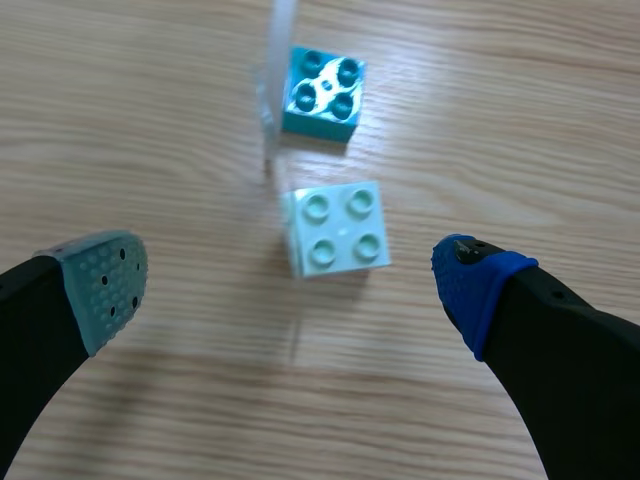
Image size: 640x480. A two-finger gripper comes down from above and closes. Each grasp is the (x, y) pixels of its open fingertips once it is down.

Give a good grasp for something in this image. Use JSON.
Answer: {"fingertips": [[267, 247], [394, 229]]}

